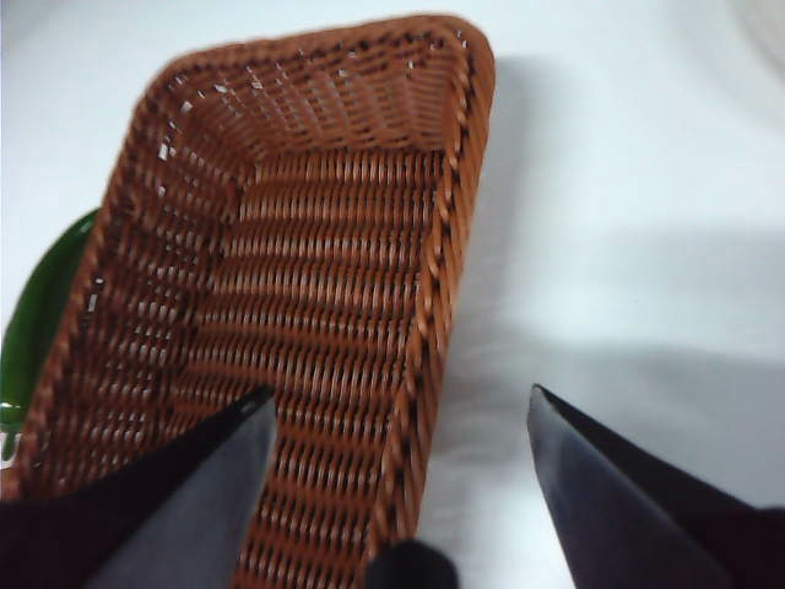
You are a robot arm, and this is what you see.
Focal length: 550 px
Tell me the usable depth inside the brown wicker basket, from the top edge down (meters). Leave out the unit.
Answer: 0.055
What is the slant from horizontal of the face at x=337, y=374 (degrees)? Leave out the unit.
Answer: 3
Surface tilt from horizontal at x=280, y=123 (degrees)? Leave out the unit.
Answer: 76
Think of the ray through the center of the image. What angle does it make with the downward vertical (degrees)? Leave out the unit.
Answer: 29
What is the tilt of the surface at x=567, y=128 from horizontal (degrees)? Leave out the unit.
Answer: 0
